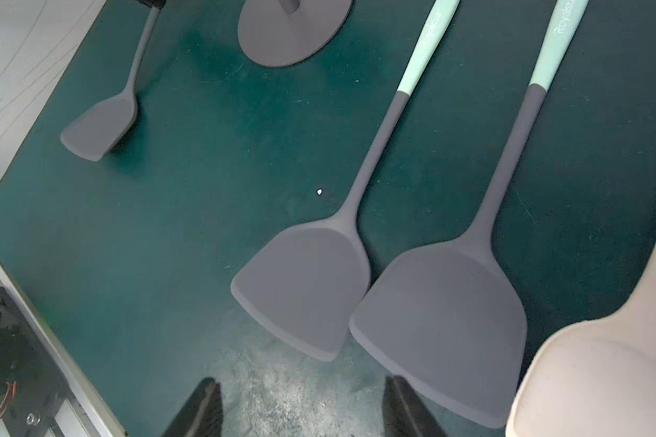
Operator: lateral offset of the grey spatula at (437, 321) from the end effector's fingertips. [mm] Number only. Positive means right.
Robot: 84
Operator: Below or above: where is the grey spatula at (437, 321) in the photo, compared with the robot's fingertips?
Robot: above
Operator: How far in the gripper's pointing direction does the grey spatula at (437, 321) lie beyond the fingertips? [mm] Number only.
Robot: 99
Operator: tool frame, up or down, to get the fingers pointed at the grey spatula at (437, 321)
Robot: down
